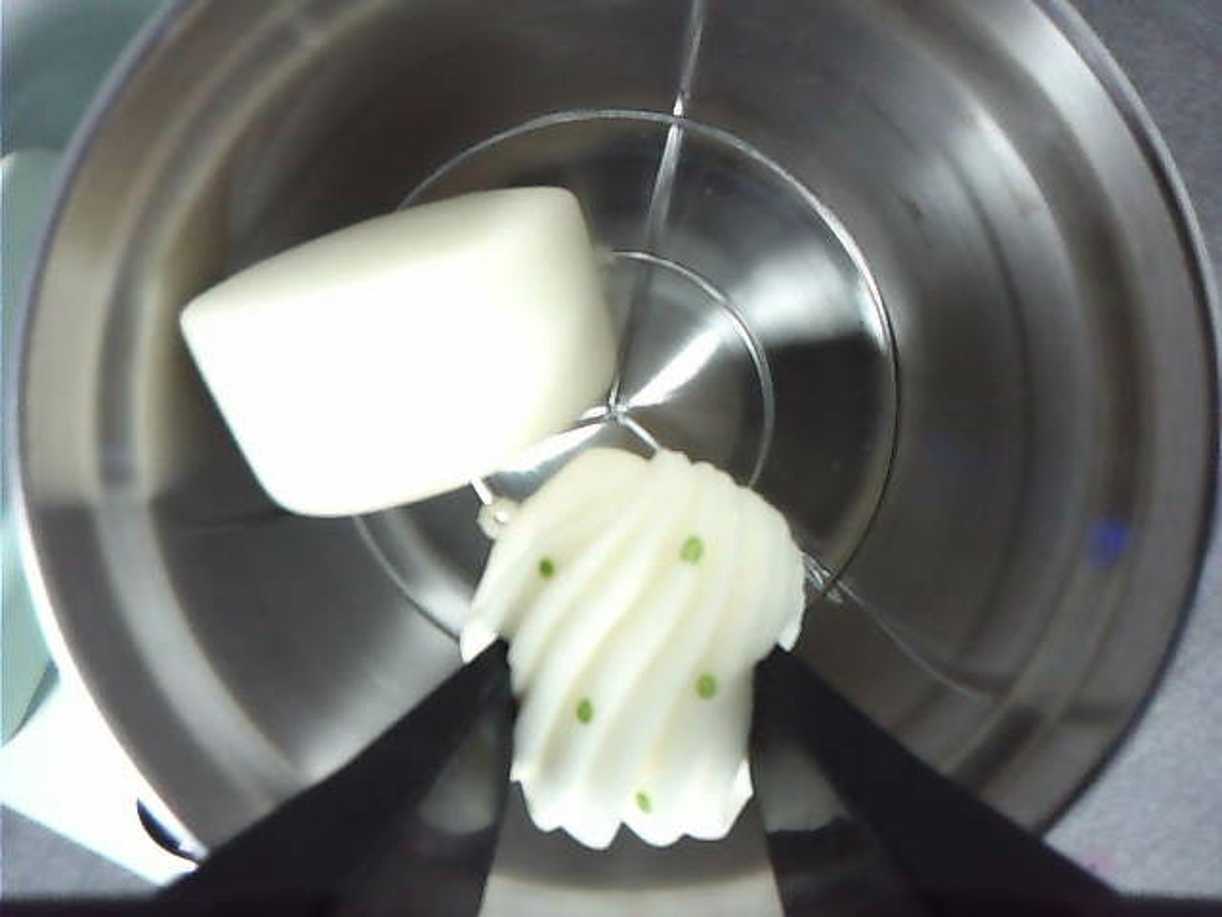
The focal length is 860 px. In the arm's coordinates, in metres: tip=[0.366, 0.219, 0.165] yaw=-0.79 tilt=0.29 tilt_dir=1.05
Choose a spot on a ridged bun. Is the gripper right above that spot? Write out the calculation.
Ridged bun: pixel (640, 652)
Spot straight below the gripper: (633, 662)
Offset right in the image ≈ 0.002 m
Offset up in the image ≈ 0.008 m
Image right, in the arm's axes = (cos(yaw), sin(yaw)) = (cos(-0.79), sin(-0.79)) = (0.704, -0.710)
Image up, in the arm's axes = (-sin(yaw), cos(yaw)) = (0.710, 0.704)
Move = offset right · image right + offset up · image up = 0.002 · (0.704, -0.710) + 0.008 · (0.710, 0.704) = (0.007, 0.004) m
New position = tip + move = (0.366, 0.219) + (0.007, 0.004) = (0.373, 0.223) m
Length of the move = √(0.007² + 0.004²) = 0.008 m
Lined up (within 0.02 m)? 0.008 < 0.02, so yes
